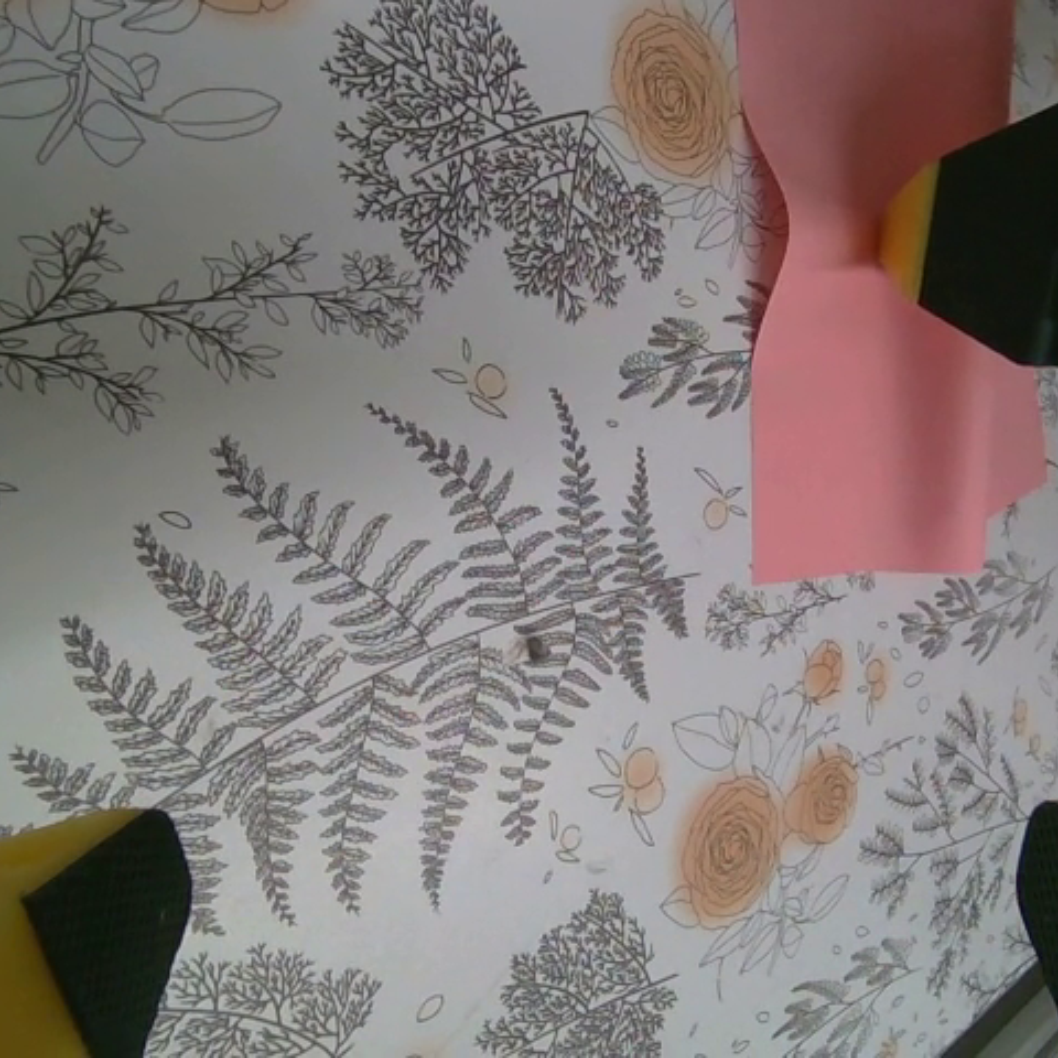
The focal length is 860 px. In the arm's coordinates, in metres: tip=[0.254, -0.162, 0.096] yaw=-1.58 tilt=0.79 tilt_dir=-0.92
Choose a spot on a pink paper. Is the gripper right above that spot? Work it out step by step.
Pink paper: at (895, 430)
Going straight down, the gripper lands at: (316, 716)
Error right in the picture ≈ 0.177 m
Error up in the picture ≈ 0.063 m
Picture right, in the arm's axes = (cos(yaw), sin(yaw)) = (cos(-1.58), sin(-1.58)) = (-0.009, -1.000)
Picture up, in the arm's axes = (-sin(yaw), cos(yaw)) = (1.000, -0.009)
Move = error right * picture right + error up * picture up = 0.177 * (-0.009, -1.000) + 0.063 * (1.000, -0.009) = (0.061, -0.178) m
Target = tip + move = (0.254, -0.162) + (0.061, -0.178) = (0.315, -0.340) m
Length of the move = sqrt(0.061^2 + (-0.178)^2) = 0.188 m
Lined up (within 0.02 m)? 0.188 >= 0.02, so no
